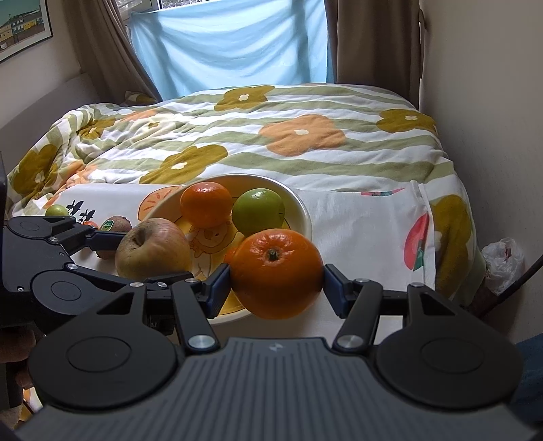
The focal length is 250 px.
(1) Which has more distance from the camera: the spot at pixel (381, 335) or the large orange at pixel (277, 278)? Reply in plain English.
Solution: The spot at pixel (381, 335) is farther.
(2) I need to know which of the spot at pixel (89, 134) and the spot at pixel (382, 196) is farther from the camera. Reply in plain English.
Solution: The spot at pixel (89, 134) is the more distant one.
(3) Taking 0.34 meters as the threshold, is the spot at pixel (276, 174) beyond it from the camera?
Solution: Yep
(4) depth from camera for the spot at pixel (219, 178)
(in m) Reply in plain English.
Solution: The camera is 0.323 meters from the spot at pixel (219, 178).
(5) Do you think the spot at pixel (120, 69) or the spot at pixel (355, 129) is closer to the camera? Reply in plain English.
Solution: The spot at pixel (355, 129), by the look of it.
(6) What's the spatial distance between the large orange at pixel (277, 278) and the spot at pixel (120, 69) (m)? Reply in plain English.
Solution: I get 1.955 meters.
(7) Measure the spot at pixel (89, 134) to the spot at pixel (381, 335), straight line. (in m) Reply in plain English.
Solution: That's roughly 1.459 meters.
